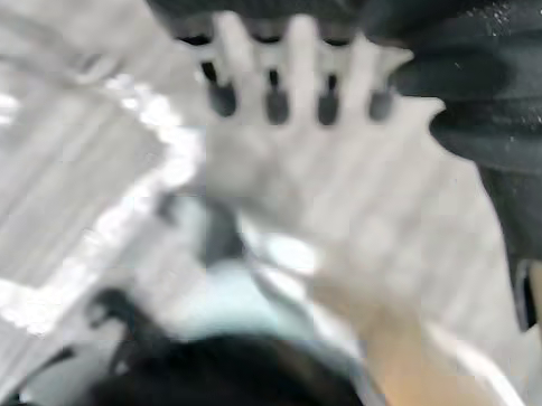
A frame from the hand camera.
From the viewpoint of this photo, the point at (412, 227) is 58.8 centimeters away.
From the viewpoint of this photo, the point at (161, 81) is 57.1 centimeters away.
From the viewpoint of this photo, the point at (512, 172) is 6.5 centimeters away.
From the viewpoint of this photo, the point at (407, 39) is 6.0 centimeters away.
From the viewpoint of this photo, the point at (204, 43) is 10.4 centimeters away.
